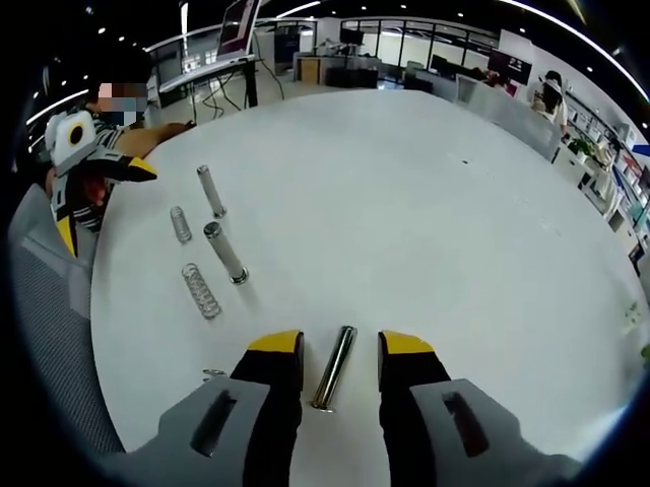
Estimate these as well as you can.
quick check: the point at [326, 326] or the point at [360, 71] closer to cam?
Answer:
the point at [326, 326]
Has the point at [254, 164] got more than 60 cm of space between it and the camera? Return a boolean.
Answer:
false
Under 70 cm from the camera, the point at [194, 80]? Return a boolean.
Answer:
true
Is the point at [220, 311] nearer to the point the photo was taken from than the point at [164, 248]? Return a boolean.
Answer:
true
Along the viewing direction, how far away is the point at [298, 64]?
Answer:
329.1 cm
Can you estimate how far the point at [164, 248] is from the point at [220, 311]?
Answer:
11.2 cm
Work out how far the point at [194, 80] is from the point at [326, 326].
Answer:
58.7 cm
